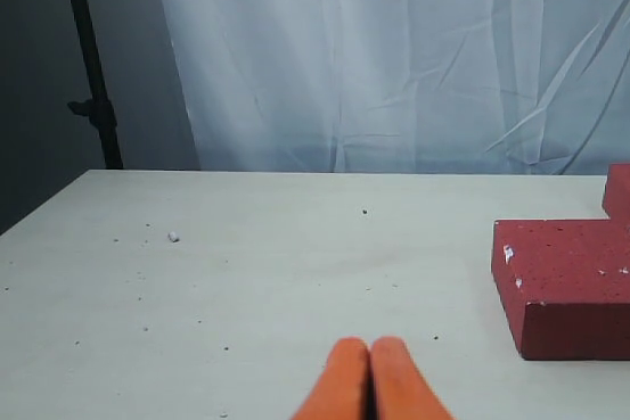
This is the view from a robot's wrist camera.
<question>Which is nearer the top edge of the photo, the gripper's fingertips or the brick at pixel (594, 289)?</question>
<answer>the brick at pixel (594, 289)</answer>
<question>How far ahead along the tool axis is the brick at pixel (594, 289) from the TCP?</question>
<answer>246 millimeters</answer>
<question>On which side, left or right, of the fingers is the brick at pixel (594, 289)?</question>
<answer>right</answer>
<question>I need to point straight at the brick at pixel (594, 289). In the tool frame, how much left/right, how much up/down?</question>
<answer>right by 156 millimeters, down by 100 millimeters</answer>
